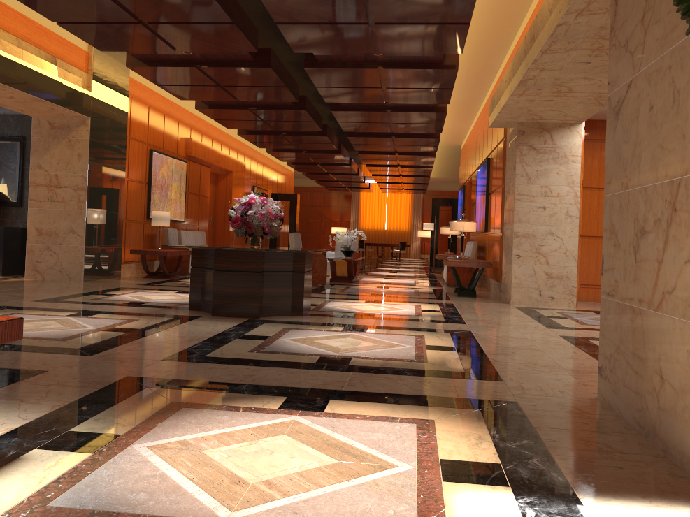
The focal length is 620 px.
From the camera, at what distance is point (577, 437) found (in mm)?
2900

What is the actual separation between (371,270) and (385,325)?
11920mm

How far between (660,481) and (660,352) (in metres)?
0.62

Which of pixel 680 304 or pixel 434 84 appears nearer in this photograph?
pixel 680 304

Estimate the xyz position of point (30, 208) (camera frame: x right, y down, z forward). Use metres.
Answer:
(-5.29, -0.84, 10.40)

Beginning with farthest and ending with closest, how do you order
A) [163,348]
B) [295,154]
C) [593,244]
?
[295,154] → [593,244] → [163,348]

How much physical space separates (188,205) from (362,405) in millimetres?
12532

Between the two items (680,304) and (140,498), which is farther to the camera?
(680,304)

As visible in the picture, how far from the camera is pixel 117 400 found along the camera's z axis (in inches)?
127

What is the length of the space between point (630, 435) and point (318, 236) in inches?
1247

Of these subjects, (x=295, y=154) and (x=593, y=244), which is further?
(x=295, y=154)

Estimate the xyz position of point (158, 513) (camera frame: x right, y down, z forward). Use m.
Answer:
(-0.58, 0.79, 1.97)

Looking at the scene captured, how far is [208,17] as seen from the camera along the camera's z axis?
6760mm

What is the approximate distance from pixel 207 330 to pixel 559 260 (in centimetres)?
568

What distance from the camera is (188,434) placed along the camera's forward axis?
8.96ft

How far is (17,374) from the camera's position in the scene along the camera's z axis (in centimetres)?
372

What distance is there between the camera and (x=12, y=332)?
229cm

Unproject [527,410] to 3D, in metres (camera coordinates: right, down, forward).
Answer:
(0.97, 0.81, 3.34)

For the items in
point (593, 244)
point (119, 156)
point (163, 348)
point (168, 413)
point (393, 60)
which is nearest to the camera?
point (168, 413)

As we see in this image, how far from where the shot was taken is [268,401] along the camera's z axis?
10.9 feet

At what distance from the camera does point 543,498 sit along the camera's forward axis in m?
2.19

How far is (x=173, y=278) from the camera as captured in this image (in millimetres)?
11820

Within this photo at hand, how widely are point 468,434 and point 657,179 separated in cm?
148
